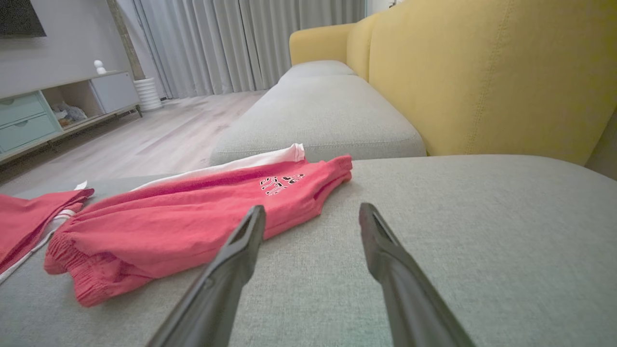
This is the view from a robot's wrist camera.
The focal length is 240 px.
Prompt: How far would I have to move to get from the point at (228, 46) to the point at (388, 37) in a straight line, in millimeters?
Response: 2908 millimeters

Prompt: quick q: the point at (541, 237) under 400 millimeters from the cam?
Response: yes

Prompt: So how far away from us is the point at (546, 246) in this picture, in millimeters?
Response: 200 millimeters

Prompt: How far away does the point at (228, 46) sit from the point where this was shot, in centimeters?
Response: 315.4 centimeters

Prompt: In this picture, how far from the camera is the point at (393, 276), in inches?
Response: 2.9 inches

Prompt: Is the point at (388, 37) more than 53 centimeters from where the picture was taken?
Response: yes

